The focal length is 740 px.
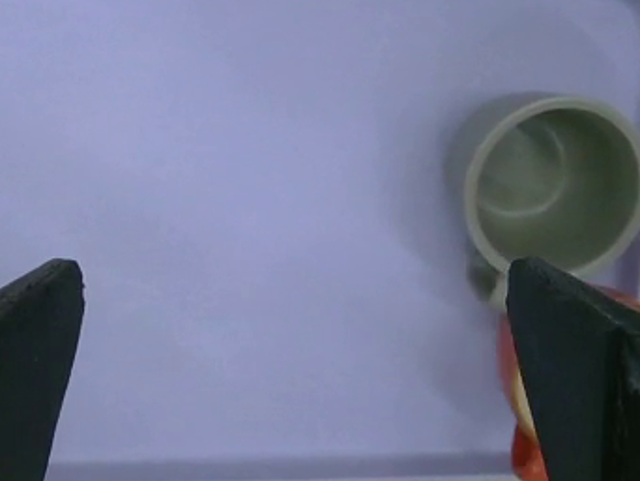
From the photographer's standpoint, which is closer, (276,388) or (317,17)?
(317,17)

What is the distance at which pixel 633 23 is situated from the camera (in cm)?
29.2

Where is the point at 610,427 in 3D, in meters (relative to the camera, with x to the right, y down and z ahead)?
(0.040, 0.025, 0.103)

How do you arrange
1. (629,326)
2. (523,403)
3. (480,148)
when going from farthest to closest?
(523,403), (480,148), (629,326)

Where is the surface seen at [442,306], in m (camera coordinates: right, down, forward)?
(0.053, 0.028, 0.323)

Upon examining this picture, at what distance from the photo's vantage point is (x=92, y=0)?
272mm

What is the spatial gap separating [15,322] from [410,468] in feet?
0.855

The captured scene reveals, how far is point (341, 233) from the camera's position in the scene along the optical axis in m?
0.309

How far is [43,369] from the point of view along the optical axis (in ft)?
0.415

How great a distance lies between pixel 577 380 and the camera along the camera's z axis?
0.114 metres

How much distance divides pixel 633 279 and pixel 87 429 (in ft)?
0.804

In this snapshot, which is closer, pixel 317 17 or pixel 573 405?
pixel 573 405

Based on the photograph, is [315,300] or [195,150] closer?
[195,150]

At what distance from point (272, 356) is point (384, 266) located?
0.062 metres

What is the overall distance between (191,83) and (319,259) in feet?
0.294

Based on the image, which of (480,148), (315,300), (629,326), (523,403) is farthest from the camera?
(315,300)

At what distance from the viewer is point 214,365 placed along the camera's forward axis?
0.321 m

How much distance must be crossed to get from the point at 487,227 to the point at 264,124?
9.7 centimetres

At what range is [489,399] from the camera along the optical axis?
33.9 centimetres

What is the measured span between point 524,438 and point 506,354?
0.038 meters

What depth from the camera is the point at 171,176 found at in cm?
29.5

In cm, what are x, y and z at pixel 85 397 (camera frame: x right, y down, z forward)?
(-10.2, 6.8, 32.0)

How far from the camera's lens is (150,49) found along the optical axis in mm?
280
